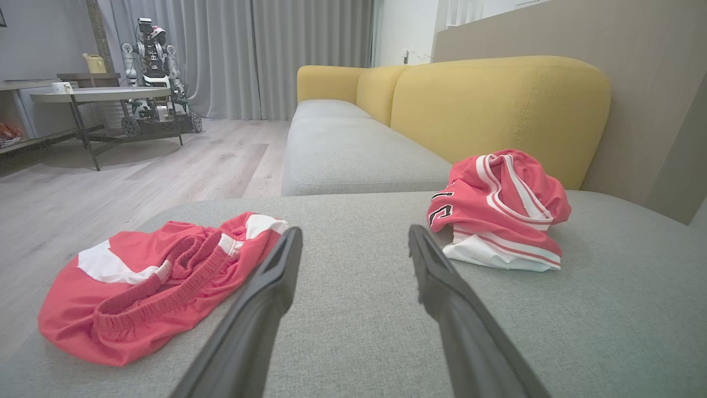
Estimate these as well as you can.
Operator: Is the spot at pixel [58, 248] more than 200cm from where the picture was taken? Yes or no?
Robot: no
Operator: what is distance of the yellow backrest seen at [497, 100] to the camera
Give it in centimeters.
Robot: 75.3
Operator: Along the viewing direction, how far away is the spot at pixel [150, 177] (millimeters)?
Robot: 1600
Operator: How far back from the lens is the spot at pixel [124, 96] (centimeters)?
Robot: 160.1
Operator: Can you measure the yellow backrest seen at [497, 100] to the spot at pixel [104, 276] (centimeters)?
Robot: 91.1
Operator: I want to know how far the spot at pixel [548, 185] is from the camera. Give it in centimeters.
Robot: 37.0
